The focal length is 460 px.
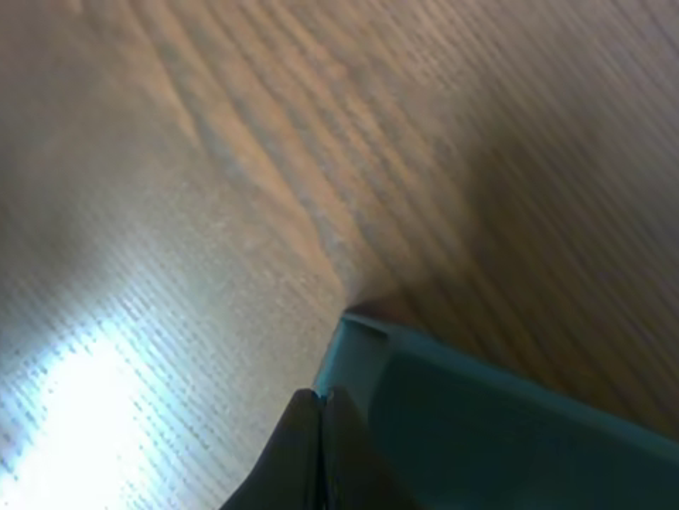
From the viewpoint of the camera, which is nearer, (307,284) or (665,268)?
(307,284)

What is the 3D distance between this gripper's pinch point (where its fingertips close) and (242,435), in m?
0.10

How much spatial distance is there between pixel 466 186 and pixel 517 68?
2.43 inches

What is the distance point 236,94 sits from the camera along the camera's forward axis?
0.19m

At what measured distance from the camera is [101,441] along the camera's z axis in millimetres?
175

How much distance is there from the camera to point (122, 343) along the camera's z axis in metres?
0.18

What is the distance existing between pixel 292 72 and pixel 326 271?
0.09 metres

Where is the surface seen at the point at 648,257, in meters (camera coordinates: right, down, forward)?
(0.143, 0.001, 0.218)

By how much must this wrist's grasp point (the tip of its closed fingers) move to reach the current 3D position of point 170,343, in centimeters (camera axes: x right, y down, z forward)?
(-6.3, 0.1, 8.7)

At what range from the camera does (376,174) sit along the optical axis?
20.0cm

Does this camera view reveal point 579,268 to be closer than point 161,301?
No

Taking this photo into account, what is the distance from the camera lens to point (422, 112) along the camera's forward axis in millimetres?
205

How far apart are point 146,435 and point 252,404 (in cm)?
4.3

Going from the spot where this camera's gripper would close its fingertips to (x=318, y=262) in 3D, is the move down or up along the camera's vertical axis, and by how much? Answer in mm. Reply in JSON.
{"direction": "up", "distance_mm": 31}

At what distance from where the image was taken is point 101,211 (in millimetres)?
181

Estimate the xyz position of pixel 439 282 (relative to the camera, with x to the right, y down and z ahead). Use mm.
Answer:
(43, 12, 201)

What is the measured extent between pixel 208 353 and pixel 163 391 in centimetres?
2.3

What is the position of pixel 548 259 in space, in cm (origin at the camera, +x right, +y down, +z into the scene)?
(9.3, 0.2, 21.0)

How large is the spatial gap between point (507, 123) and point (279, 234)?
0.12 m

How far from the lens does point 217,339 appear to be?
0.18 meters

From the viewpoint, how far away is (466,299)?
20.2 centimetres

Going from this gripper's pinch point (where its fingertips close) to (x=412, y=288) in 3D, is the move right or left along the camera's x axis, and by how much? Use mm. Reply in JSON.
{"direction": "right", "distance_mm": 36}

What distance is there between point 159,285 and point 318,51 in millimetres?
121

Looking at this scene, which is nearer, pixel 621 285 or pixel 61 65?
pixel 61 65

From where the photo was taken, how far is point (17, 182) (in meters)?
0.18
